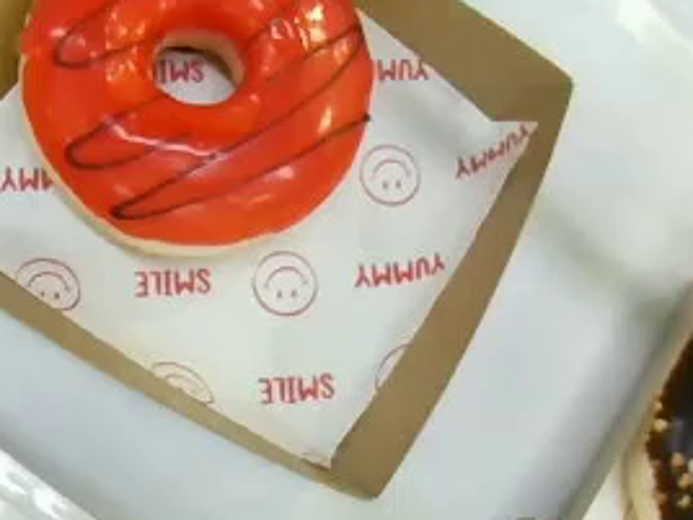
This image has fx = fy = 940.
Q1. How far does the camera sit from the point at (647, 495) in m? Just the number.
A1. 0.246

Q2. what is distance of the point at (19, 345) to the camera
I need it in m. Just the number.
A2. 0.228

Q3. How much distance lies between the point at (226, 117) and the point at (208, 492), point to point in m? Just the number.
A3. 0.095

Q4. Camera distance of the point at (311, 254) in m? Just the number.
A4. 0.247

